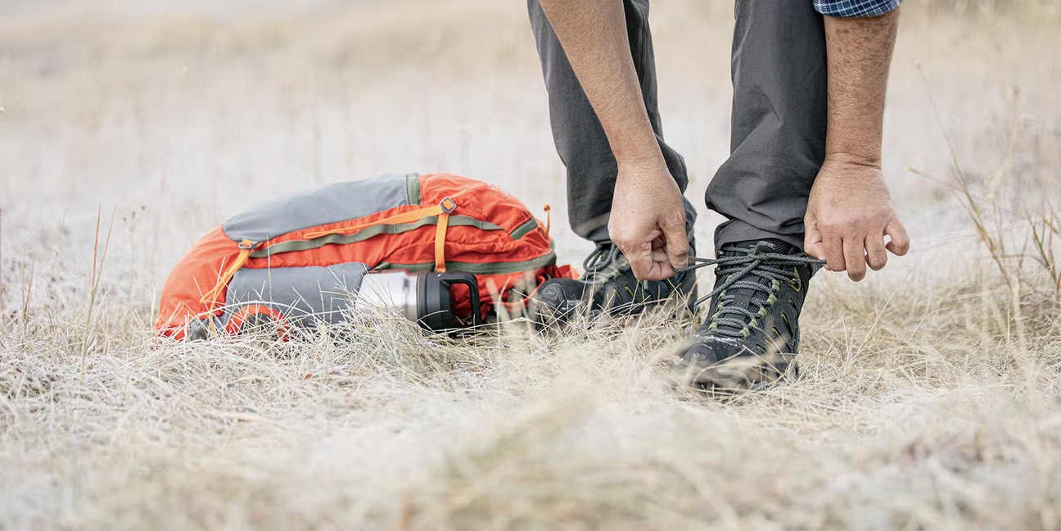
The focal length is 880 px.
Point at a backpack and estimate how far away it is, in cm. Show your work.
Location: (349, 247)
Edge pixels: (168, 282), (547, 224)
Apparent size = sqrt((547 - 168)^2 + (282 - 224)^2) = 383 px
True size: about 46.4 cm
Depth = focal length * true size / apparent size = 880 * 46.4 / 383 = 106.6 cm
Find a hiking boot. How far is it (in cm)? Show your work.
Location: (606, 290)
Edge pixels: (531, 301), (695, 279)
Apparent size = sqrt((695 - 531)^2 + (301 - 279)^2) = 165 px
True size: about 19.8 cm
Depth = focal length * true size / apparent size = 880 * 19.8 / 165 = 105.6 cm
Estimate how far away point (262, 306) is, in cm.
100.6
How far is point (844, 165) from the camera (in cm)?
88.9
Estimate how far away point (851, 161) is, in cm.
88.9
